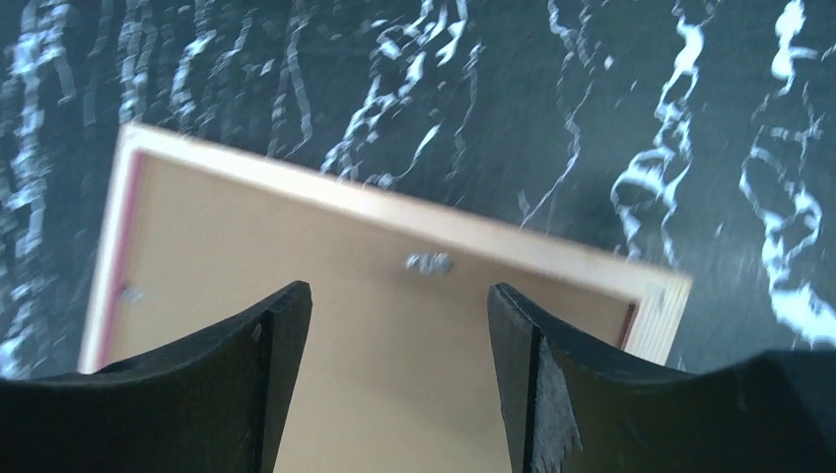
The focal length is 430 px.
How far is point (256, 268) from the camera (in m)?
0.26
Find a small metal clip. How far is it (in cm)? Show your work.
Location: (430, 264)
Endpoints: (405, 262), (451, 264)
Apparent size = √((451 − 405)² + (264 − 262)²) = 46 px
Actual size ≈ 2.5 cm
Depth = focal length × actual size / apparent size = 430 × 2.5 / 46 = 23.4 cm
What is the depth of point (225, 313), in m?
0.27
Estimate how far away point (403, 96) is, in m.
0.23
